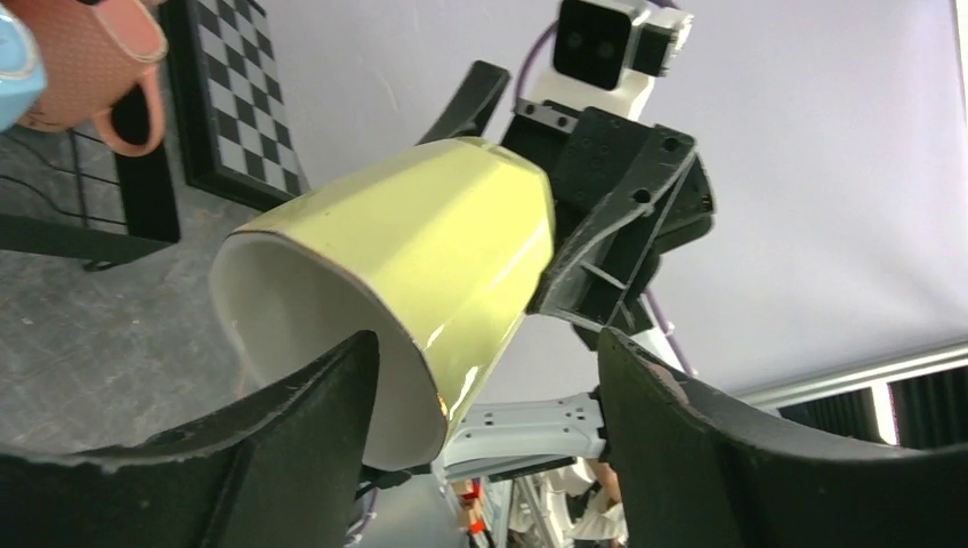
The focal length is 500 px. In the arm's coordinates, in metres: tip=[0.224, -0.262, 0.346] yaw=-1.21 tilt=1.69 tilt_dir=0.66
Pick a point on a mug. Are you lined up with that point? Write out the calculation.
Mug: at (401, 254)
Going straight down, the gripper lands at: (485, 337)
Gap right in the image: about -0.041 m
Gap up in the image: about -0.011 m (as if seen from straight overhead; perspective puts the point's pixel above the landing spot)
Image right, in the arm's axes = (cos(yaw), sin(yaw)) = (cos(-1.21), sin(-1.21)) = (0.353, -0.936)
Image up, in the arm's axes = (-sin(yaw), cos(yaw)) = (0.936, 0.353)
Move = gap right * image right + gap up * image up = -0.041 * (0.353, -0.936) + (-0.011) * (0.936, 0.353) = (-0.025, 0.034) m
Goal = tip + move = (0.224, -0.262) + (-0.025, 0.034) = (0.199, -0.228) m
Length of the move = sqrt((-0.025)^2 + 0.034^2) = 0.042 m
Lined up (within 0.02 m)? 0.042 >= 0.02, so no
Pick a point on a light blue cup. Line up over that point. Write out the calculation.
Light blue cup: at (29, 71)
Going straight down, the gripper lands at: (485, 337)
Gap right in the image: about -0.137 m
Gap up in the image: about 0.151 m
Image right, in the arm's axes = (cos(yaw), sin(yaw)) = (cos(-1.21), sin(-1.21)) = (0.353, -0.936)
Image up, in the arm's axes = (-sin(yaw), cos(yaw)) = (0.936, 0.353)
Move = gap right * image right + gap up * image up = -0.137 * (0.353, -0.936) + 0.151 * (0.936, 0.353) = (0.093, 0.182) m
Goal = tip + move = (0.224, -0.262) + (0.093, 0.182) = (0.317, -0.080) m
Length of the move = sqrt(0.093^2 + 0.182^2) = 0.204 m
Lined up before the move (within 0.02 m)? 0.204 >= 0.02, so no
